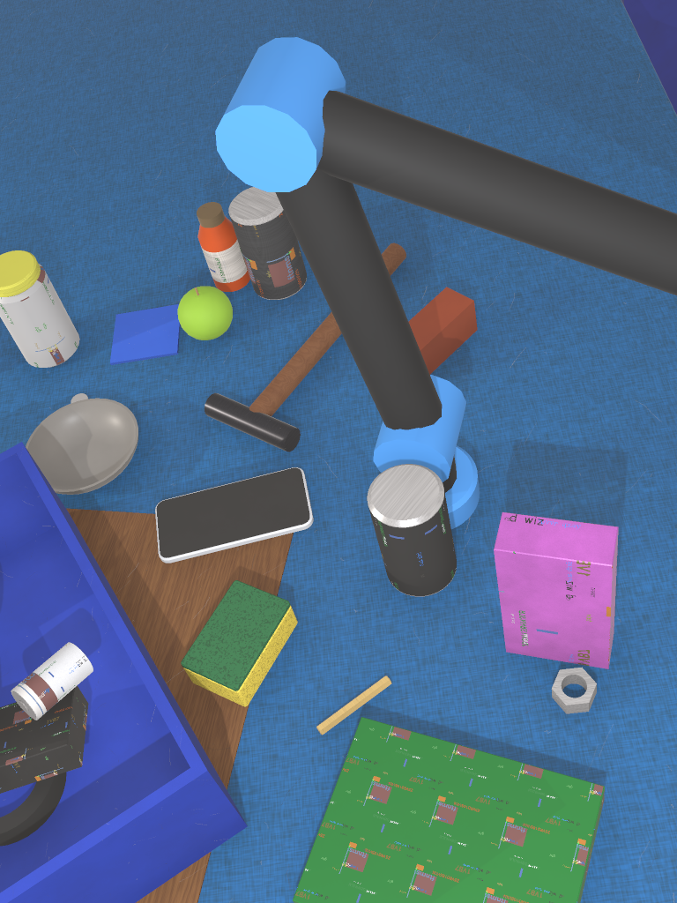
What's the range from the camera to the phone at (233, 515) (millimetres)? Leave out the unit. 1061
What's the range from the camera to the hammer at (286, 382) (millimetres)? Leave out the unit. 1143
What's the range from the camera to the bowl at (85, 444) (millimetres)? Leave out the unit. 1165
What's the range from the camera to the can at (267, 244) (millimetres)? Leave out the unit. 1189
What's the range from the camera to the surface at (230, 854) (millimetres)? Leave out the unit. 862
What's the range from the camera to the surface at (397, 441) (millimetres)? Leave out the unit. 921
